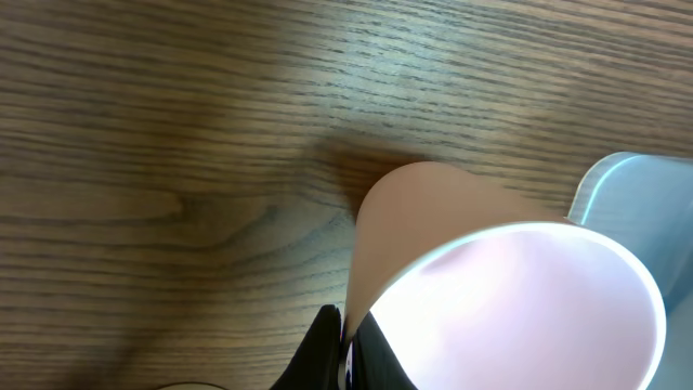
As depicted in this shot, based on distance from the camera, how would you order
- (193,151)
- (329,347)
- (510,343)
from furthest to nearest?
(193,151) → (510,343) → (329,347)

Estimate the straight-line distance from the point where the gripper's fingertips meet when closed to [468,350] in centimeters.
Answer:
6.1

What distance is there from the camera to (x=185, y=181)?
0.15 m

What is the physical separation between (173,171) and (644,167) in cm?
21.4

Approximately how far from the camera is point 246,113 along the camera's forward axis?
0.14 m

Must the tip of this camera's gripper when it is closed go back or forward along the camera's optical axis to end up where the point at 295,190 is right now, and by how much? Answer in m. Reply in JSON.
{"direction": "forward", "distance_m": 0.057}

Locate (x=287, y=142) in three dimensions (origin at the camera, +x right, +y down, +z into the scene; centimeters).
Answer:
(-2.5, -2.2, 14.5)

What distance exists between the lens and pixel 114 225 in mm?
149

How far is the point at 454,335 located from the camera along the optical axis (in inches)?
5.29

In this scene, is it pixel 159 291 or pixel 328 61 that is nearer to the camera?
pixel 328 61

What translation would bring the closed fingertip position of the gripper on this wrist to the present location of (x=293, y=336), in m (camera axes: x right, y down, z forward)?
(-0.027, 0.038, 0.086)

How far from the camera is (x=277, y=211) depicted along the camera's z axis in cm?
15.5

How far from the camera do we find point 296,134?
0.473ft

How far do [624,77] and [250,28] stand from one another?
0.522 feet

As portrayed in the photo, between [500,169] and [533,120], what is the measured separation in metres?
0.03

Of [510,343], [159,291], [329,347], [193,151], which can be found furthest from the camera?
[159,291]

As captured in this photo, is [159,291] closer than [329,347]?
No

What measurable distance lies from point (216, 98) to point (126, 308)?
0.11 m

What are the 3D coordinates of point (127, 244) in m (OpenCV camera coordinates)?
(-0.096, 0.021, 0.152)

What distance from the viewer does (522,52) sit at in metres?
0.14

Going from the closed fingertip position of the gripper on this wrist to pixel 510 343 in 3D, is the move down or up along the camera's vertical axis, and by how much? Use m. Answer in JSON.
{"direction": "down", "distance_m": 0.018}

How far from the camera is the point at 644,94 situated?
15.6 cm

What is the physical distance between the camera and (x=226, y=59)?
0.13 m

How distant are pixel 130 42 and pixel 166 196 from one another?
0.195 ft

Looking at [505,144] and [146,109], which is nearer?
[146,109]

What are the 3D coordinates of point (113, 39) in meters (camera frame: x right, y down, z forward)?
(-0.084, -0.056, 0.124)

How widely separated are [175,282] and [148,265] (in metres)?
0.01
